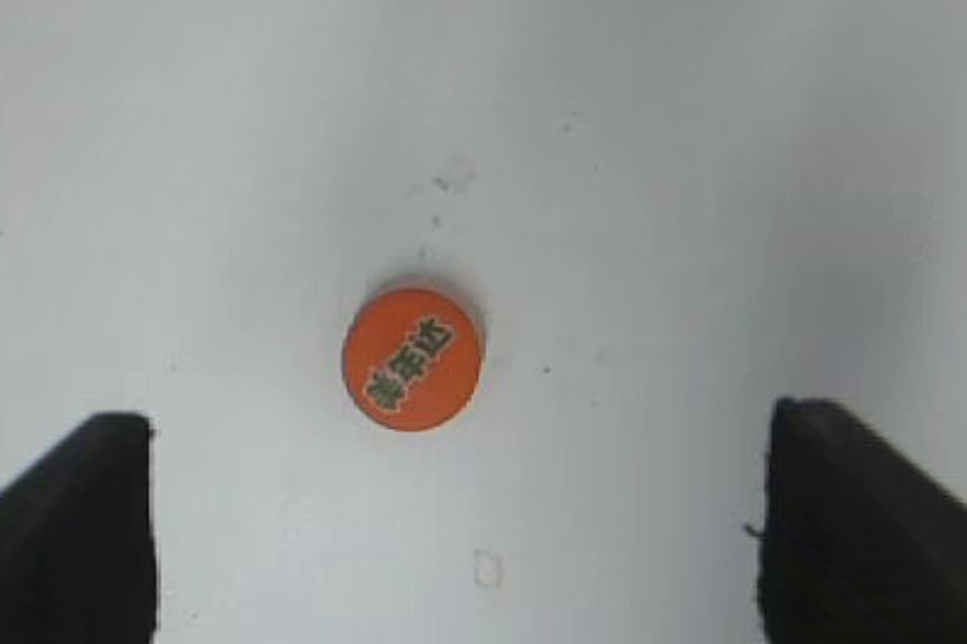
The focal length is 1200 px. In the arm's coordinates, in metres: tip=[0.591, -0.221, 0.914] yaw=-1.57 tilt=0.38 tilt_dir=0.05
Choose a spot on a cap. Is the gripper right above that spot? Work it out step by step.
Cap: pixel (413, 350)
Going straight down, the gripper lands at: (468, 350)
Offset right in the image ≈ -0.011 m
Offset up in the image ≈ 0.001 m
Image right, in the arm's axes = (cos(yaw), sin(yaw)) = (cos(-1.57), sin(-1.57)) = (0.001, -1.000)
Image up, in the arm's axes = (-sin(yaw), cos(yaw)) = (1.000, 0.001)
Move = offset right × image right + offset up × image up = -0.011 × (0.001, -1.000) + 0.001 × (1.000, 0.001) = (0.001, 0.011) m
Goal = tip + move = (0.591, -0.221) + (0.001, 0.011) = (0.592, -0.210) m
Length of the move = √(0.001² + 0.011²) = 0.011 m
Lined up (within 0.02 m)? 0.011 < 0.02, so yes
